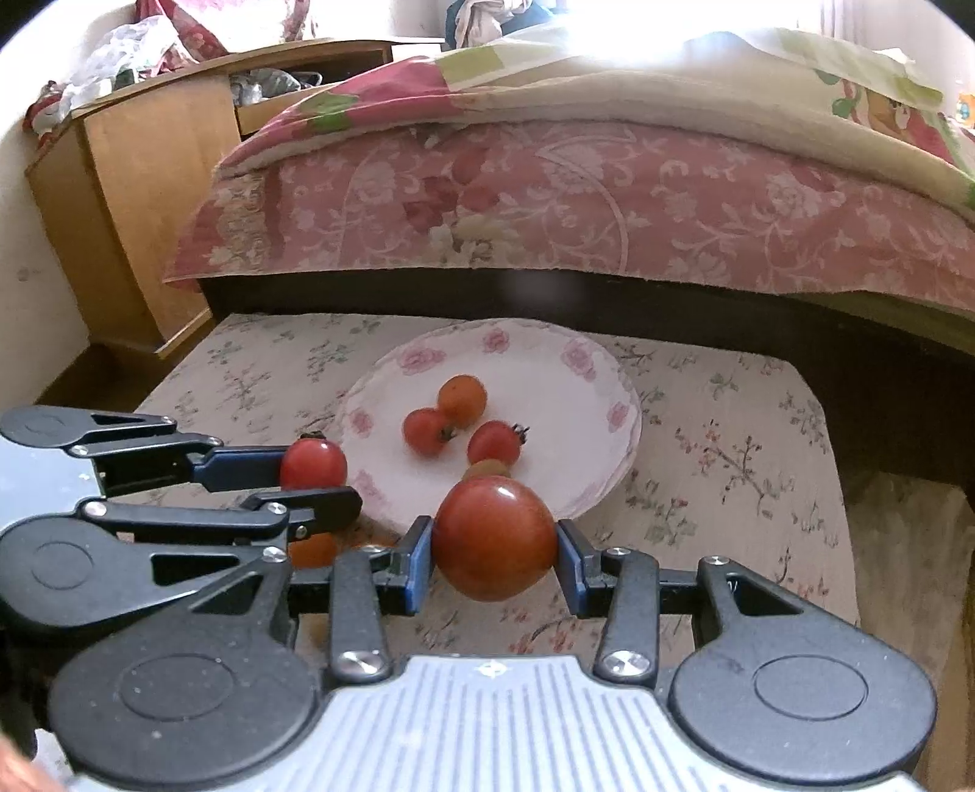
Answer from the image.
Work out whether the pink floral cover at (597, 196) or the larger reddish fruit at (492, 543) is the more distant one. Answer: the pink floral cover
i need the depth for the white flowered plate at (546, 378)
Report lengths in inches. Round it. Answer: 12in
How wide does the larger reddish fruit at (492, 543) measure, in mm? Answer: 37mm
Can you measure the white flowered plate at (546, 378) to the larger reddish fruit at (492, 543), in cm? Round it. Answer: 20cm
